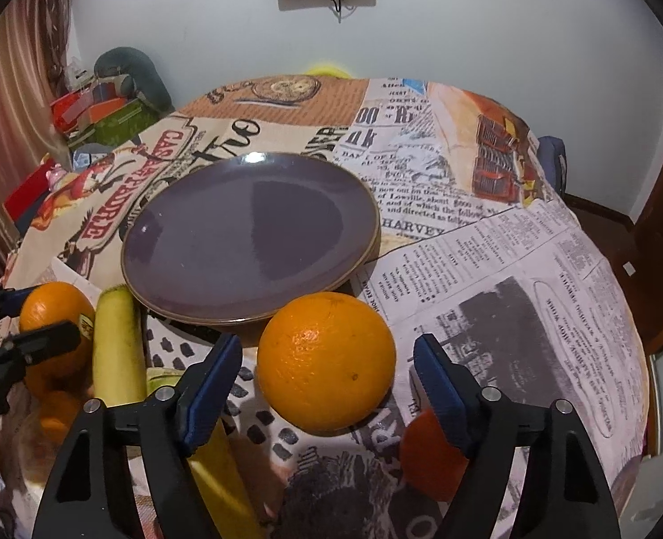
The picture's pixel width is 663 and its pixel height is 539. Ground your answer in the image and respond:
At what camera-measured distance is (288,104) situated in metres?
0.407

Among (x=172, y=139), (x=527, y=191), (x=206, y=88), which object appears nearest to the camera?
(x=527, y=191)

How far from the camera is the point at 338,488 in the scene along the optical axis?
0.334 ft

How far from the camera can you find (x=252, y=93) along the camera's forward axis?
41.4cm

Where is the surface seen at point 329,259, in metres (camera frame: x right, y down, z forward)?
(-0.001, -0.006, 0.173)

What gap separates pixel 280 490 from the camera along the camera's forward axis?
0.099m

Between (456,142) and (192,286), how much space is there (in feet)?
1.003

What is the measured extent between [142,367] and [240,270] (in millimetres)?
89

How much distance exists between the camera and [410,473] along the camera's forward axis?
90 mm

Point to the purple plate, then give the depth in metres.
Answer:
(249, 237), 0.197 metres

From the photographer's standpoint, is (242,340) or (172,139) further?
(172,139)

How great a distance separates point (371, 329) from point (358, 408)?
0.034 meters

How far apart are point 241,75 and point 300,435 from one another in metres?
1.444

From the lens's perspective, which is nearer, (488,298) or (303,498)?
(303,498)

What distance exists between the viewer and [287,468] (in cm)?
10.7

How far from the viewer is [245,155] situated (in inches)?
9.86

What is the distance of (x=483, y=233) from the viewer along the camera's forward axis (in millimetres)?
192

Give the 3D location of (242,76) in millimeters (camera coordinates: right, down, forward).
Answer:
(-427, -937, 1050)
